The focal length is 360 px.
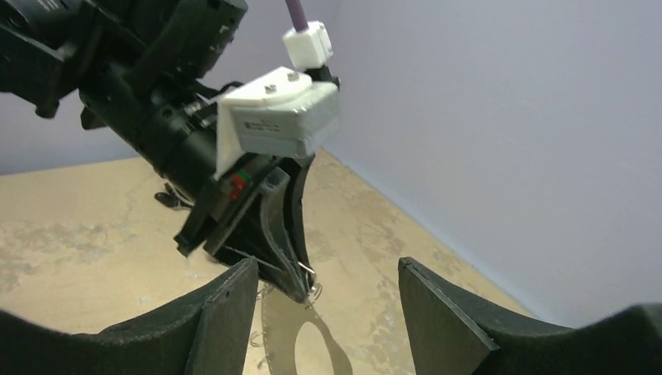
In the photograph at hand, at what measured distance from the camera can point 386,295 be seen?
1.883 feet

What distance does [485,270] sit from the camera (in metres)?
0.692

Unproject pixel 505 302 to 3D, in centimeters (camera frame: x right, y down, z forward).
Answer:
(31.3, 20.6, 63.5)

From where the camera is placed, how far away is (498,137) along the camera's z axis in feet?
2.109

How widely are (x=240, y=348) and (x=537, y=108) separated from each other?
63.0 cm

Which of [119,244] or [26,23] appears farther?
[119,244]

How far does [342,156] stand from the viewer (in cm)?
92.7

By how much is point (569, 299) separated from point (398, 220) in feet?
1.086

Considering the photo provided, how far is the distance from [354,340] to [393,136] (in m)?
0.470

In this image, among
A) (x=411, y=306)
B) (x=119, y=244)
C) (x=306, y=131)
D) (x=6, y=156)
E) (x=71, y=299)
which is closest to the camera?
(x=411, y=306)

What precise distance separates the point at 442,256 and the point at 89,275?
58.4cm

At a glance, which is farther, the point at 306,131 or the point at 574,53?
the point at 574,53

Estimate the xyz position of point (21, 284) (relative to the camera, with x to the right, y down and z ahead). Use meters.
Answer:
(-0.382, 0.119, 0.437)

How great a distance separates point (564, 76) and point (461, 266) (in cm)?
37.1

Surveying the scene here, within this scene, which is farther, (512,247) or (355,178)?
(355,178)

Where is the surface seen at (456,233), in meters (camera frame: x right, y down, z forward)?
(0.260, 0.094, 0.736)

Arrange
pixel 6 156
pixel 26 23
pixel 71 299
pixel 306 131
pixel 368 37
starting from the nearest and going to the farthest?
1. pixel 306 131
2. pixel 26 23
3. pixel 71 299
4. pixel 6 156
5. pixel 368 37

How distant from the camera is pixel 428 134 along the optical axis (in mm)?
747

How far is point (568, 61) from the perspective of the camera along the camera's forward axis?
0.546m

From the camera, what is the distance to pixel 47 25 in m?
0.195

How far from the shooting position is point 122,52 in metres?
0.220

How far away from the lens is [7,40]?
0.607ft

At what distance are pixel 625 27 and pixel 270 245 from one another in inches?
22.89
